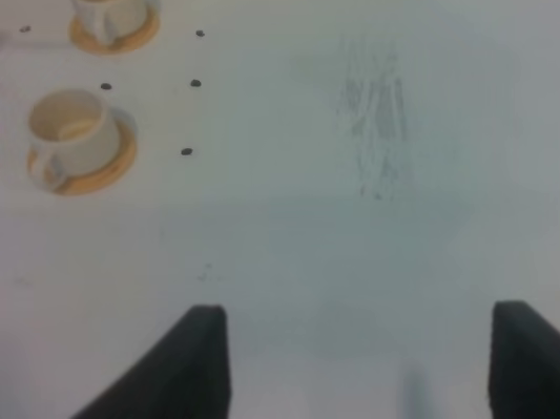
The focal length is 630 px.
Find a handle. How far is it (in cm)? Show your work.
Pixel: (45, 162)
Endpoints: (37, 155), (55, 188)
Size in pixels = √((55 - 37)² + (188 - 155)²) = 38 px
Actual size ≈ 2.5 cm
Distance from the camera = focal length · actual size / size in pixels = 630 · 2.5 / 38 = 41.4 cm
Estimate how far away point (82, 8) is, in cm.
50.4
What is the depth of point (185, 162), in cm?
45.5
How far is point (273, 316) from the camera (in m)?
0.378
